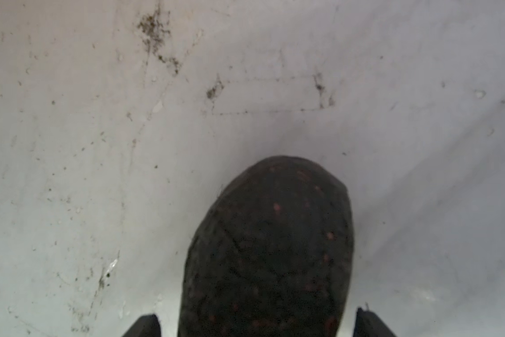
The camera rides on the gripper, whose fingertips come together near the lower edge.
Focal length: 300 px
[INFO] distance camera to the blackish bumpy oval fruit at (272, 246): 9 cm
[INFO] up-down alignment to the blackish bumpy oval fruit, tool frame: 3 cm up
